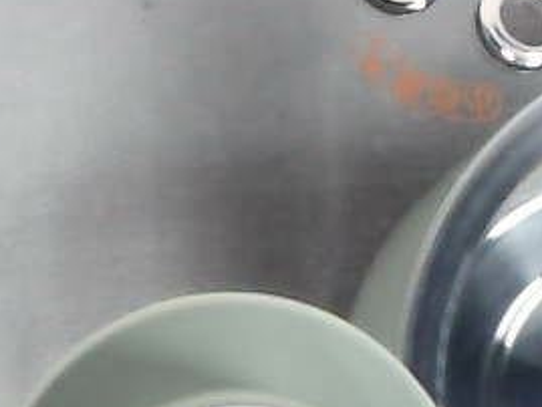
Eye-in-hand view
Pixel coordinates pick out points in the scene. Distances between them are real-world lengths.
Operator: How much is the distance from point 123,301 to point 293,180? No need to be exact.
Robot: Close to 10 centimeters.
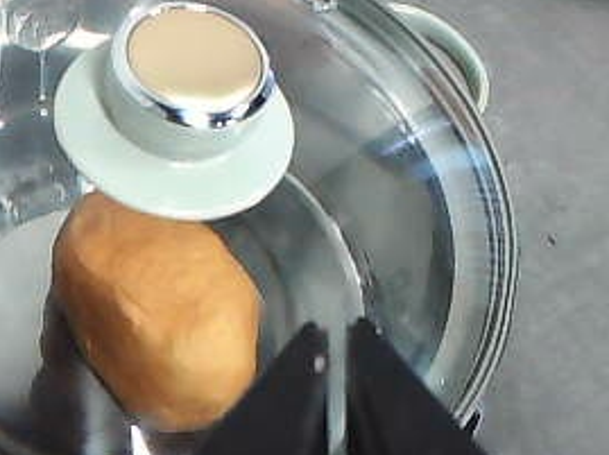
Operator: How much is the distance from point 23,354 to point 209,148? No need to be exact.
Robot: Close to 16 centimeters.
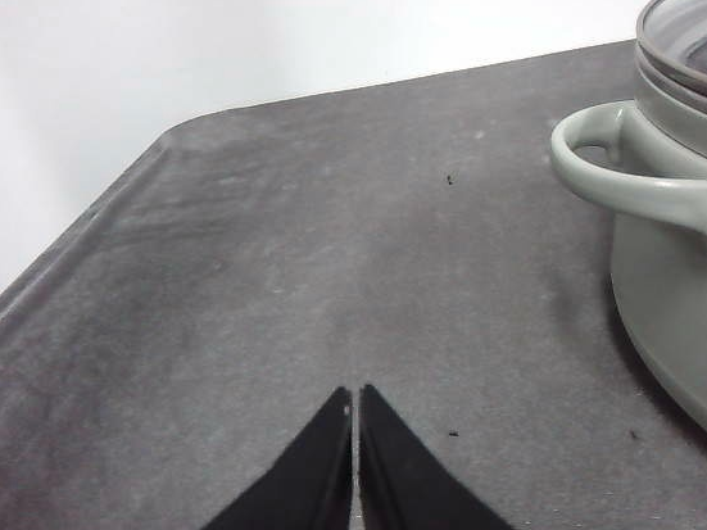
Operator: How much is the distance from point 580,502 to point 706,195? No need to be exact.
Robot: Close to 13 centimeters.
